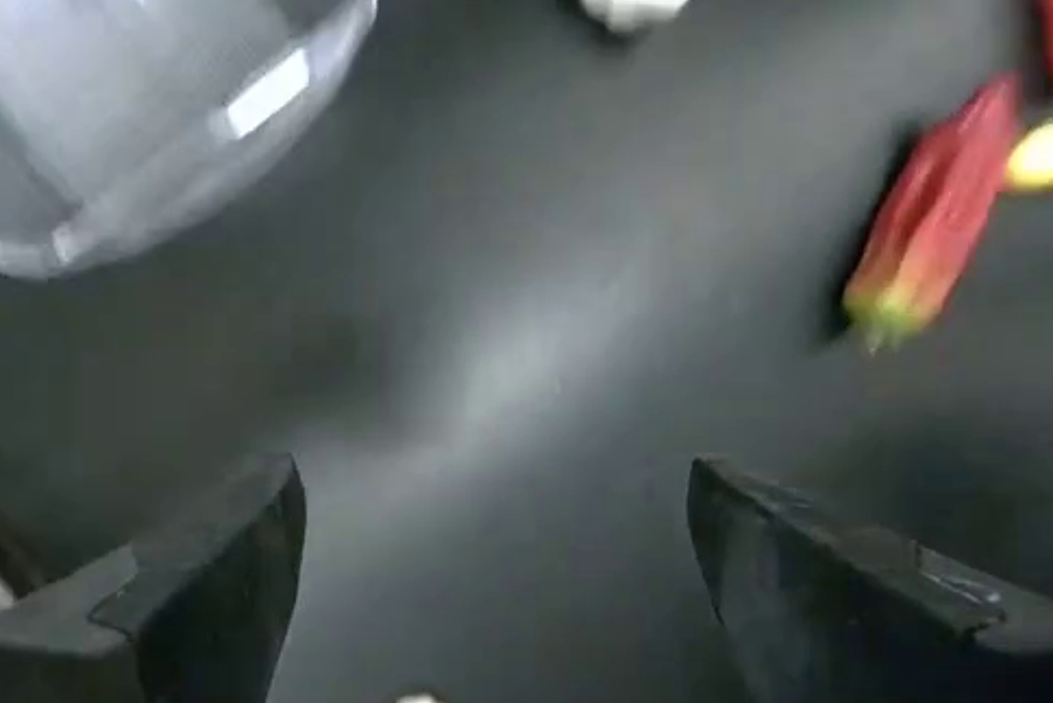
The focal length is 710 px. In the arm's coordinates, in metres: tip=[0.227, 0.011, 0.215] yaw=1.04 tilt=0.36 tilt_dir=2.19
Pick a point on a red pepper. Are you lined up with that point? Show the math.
Red pepper: at (936, 207)
Going straight down, the gripper lands at: (387, 391)
Offset right in the image ~ 0.261 m
Offset up in the image ~ 0.088 m
Image right, in the arm's axes = (cos(yaw), sin(yaw)) = (cos(1.04), sin(1.04)) = (0.506, 0.862)
Image up, in the arm's axes = (-sin(yaw), cos(yaw)) = (-0.862, 0.506)
Move = offset right * image right + offset up * image up = 0.261 * (0.506, 0.862) + 0.088 * (-0.862, 0.506) = (0.056, 0.270) m
Goal = tip + move = (0.227, 0.011) + (0.056, 0.270) = (0.283, 0.281) m
Length of the move = sqrt(0.056**2 + 0.270**2) = 0.276 m
Lined up (within 0.02 m)? 0.276 >= 0.02, so no
